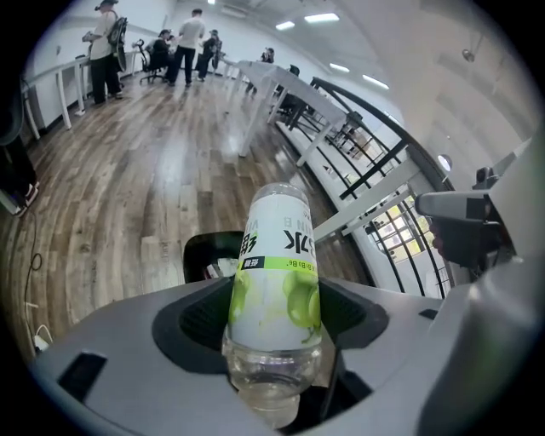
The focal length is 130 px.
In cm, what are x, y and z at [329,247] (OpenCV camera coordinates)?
(45.5, 26.3, 98.5)

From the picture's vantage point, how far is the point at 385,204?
0.883m

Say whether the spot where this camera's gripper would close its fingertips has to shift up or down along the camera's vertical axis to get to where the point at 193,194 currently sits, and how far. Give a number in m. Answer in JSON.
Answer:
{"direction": "up", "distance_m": 0.176}

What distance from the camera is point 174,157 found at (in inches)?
29.46

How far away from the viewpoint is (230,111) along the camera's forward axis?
5.016 ft

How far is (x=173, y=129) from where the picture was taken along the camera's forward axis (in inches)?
34.68

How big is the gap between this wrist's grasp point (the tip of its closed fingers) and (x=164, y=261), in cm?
62.9

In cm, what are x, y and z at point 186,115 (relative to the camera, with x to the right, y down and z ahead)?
(-98.1, -112.7, 107.2)

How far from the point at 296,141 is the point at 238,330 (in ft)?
6.599

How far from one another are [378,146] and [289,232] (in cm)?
523.7

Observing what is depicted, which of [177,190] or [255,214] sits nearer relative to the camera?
[255,214]

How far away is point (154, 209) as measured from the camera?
0.537 meters

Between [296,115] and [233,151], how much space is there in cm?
133.4

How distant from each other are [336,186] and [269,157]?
2.807 ft

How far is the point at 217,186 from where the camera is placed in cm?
79.7

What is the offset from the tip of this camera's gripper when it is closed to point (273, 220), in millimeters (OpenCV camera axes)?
(-8, -49, 1)

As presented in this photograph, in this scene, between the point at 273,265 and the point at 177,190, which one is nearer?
the point at 273,265

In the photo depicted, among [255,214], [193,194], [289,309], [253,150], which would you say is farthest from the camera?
[253,150]

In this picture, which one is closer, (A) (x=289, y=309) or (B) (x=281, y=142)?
(A) (x=289, y=309)

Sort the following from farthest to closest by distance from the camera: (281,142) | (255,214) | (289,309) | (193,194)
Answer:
(281,142), (193,194), (255,214), (289,309)

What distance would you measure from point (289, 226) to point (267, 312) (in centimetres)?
6.8

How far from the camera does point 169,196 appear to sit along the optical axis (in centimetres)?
61.3

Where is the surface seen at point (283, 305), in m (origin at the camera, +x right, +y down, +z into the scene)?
(0.006, 0.061, 0.076)

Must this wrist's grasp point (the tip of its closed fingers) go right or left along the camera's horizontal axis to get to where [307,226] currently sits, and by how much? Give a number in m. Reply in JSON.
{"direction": "right", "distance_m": 0.023}

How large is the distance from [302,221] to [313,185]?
137.5 cm

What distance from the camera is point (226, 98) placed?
5.990ft

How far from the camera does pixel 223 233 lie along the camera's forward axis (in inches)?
15.89
